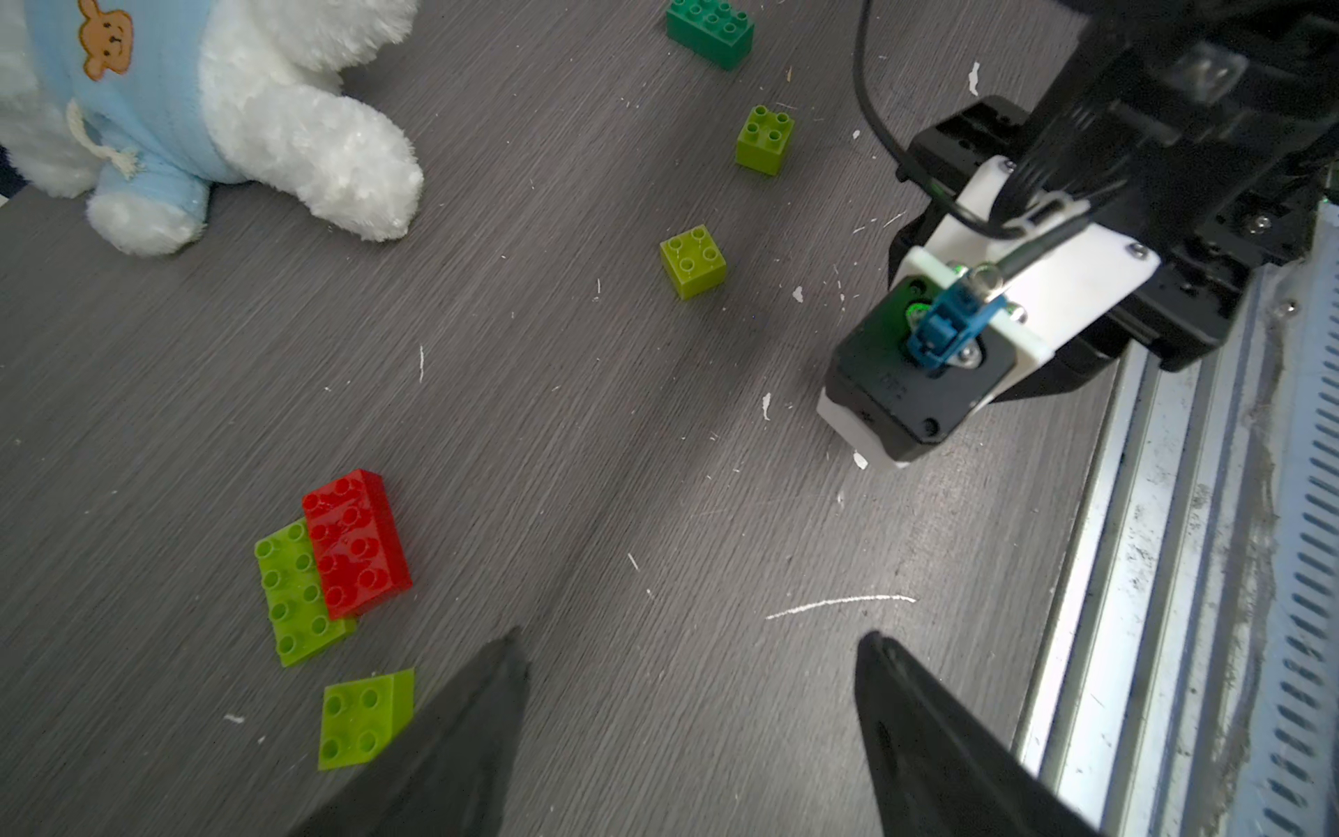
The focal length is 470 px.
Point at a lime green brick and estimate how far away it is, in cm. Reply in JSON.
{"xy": [300, 617], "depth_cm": 23.3}
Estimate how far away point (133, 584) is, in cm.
24.9
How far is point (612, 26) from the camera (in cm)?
38.5
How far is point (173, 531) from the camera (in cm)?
25.8
